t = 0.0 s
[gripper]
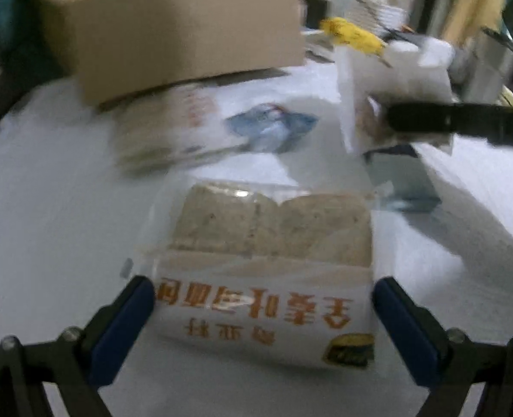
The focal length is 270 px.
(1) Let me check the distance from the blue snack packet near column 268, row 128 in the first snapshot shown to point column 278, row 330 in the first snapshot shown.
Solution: 0.138m
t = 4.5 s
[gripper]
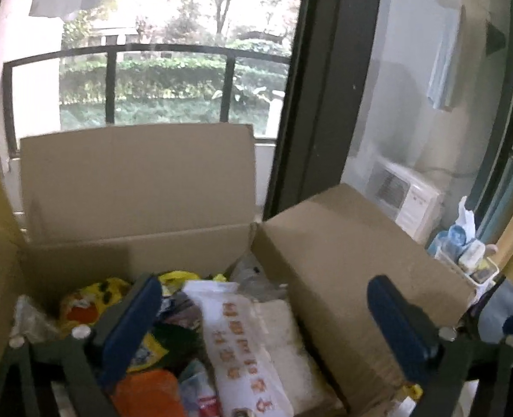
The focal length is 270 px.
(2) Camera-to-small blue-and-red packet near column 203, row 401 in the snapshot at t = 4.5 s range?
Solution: 0.145m
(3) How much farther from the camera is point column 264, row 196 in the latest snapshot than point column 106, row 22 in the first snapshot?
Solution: 0.213m
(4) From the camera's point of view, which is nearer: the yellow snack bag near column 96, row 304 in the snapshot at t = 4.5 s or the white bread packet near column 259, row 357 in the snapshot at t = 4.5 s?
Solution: The white bread packet
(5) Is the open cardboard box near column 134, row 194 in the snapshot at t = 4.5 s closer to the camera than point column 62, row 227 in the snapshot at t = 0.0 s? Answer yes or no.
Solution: No
